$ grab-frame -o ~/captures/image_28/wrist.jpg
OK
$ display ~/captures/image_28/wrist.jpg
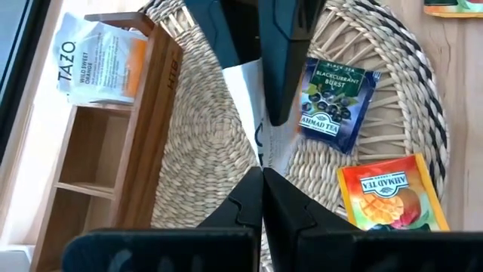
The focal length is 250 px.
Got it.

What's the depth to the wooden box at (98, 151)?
0.254 meters
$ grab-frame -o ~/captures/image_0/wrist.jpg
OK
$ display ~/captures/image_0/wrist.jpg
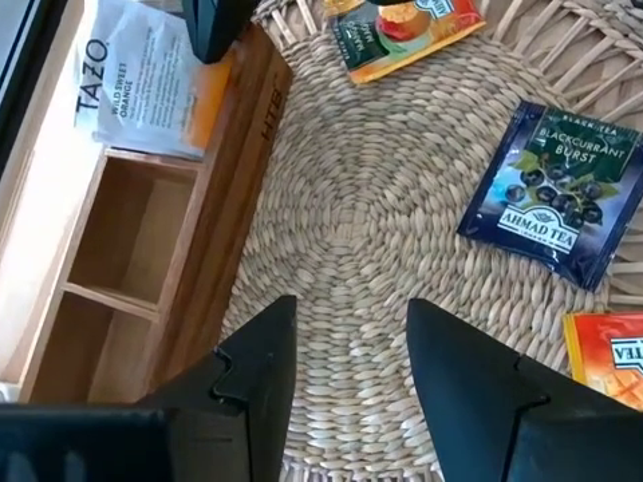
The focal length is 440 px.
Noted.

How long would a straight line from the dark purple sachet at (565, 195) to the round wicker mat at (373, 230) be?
0.090 meters
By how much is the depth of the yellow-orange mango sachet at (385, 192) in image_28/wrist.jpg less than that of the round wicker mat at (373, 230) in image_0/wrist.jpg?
0.042 meters
